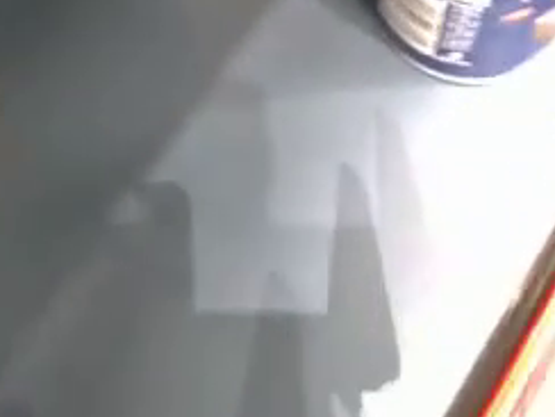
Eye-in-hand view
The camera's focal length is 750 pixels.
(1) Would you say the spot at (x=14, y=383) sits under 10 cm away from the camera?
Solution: No
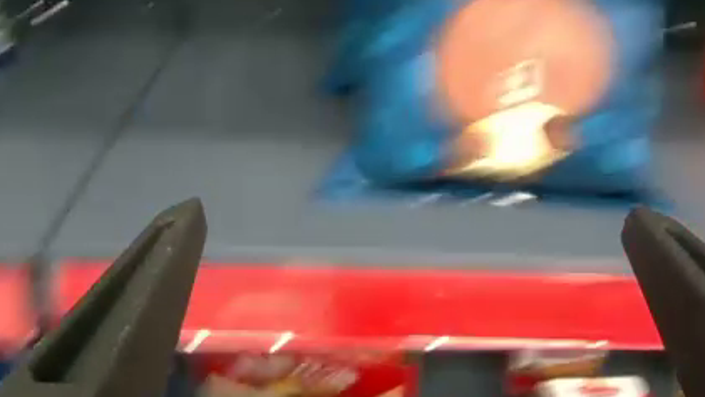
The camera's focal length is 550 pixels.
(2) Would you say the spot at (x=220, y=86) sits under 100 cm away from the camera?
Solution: Yes
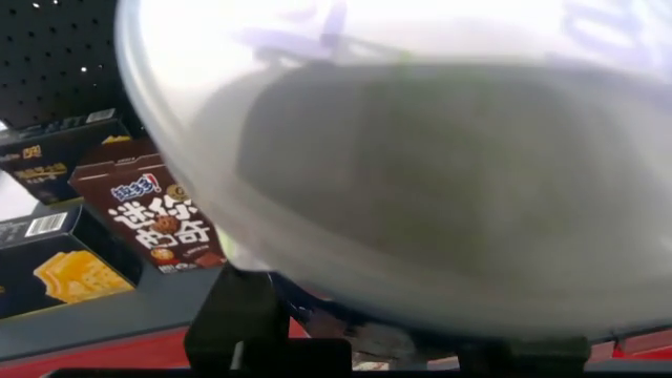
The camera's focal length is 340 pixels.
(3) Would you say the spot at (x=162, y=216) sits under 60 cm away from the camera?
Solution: Yes
